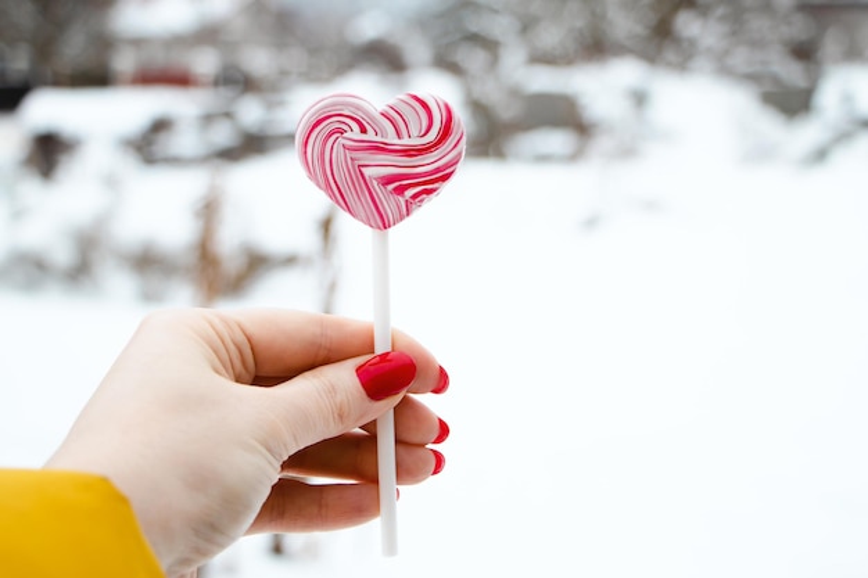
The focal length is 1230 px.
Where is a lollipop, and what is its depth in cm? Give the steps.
Pixel: (383, 198)
Edges: (379, 111), (387, 552)
Size in the image = sqrt((387 - 379)^2 + (552 - 111)^2) = 441 px
Physical size ≈ 11.6 cm
Depth = focal length * physical size / size in the image = 1230 * 11.6 / 441 = 32.4 cm
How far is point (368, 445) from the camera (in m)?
0.364
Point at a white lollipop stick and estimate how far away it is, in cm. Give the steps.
Pixel: (386, 417)
Edges: (375, 229), (391, 553)
Size in the image = sqrt((391 - 375)^2 + (553 - 229)^2) = 324 px
Physical size ≈ 8.8 cm
Depth = focal length * physical size / size in the image = 1230 * 8.8 / 324 = 33.4 cm
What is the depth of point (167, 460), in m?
0.285
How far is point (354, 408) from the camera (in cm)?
31.8
